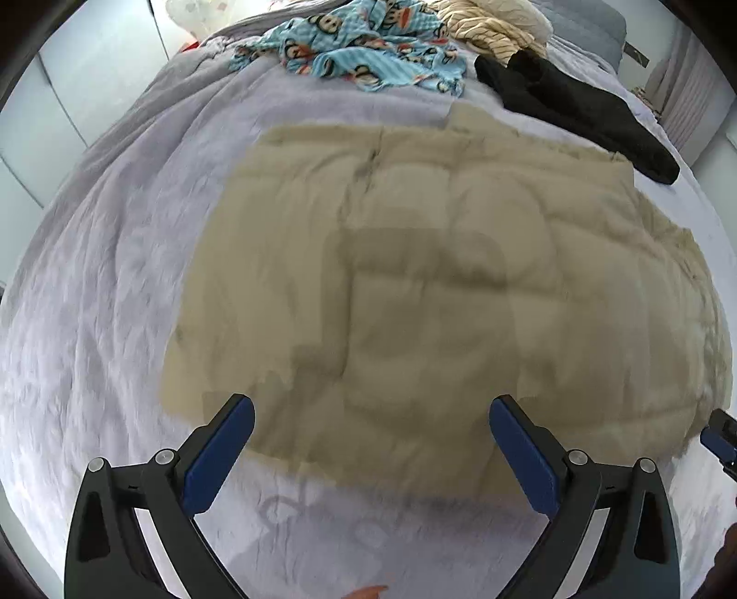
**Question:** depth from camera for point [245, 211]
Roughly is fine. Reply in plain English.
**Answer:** About 17 cm.

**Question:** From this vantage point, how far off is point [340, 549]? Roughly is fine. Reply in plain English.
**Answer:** Roughly 11 cm.

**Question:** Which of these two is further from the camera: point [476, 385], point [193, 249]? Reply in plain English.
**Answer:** Point [193, 249] is deeper.

